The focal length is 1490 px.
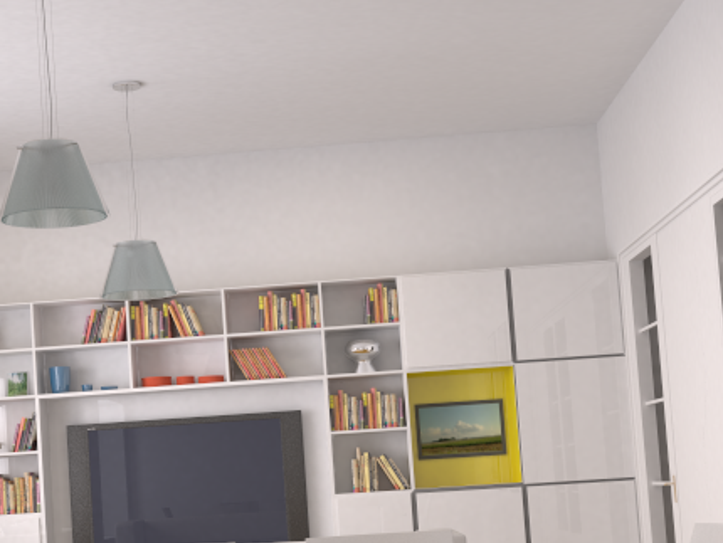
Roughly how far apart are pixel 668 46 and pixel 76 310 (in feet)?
14.6

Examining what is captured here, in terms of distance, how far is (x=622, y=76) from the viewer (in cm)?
957

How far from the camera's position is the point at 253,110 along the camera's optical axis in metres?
9.61

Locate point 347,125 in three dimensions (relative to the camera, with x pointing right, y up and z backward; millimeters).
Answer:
(-104, 985, -10225)

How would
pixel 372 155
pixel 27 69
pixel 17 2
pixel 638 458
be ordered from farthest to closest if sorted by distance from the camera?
pixel 372 155
pixel 638 458
pixel 27 69
pixel 17 2

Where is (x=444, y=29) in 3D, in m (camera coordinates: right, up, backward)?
(0.44, 1.30, -8.25)

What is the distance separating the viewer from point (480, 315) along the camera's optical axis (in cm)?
1024

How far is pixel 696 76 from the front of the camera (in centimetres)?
795

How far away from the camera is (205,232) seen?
10.7 meters

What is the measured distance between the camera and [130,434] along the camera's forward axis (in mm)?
10312

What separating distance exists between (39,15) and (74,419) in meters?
3.81

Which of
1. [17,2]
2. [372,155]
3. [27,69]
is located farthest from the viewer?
[372,155]

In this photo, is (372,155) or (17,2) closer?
(17,2)

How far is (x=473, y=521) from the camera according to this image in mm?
10043

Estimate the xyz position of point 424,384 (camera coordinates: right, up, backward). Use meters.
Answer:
(0.44, -0.79, -10.47)

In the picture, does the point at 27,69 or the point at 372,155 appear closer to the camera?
the point at 27,69

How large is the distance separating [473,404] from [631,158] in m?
2.01

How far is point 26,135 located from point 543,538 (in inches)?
172

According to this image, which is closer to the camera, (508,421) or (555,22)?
(555,22)

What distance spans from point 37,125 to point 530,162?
350cm

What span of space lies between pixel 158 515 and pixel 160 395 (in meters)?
0.84

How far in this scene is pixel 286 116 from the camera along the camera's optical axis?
985 cm

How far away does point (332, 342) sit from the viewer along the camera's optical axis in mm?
10502
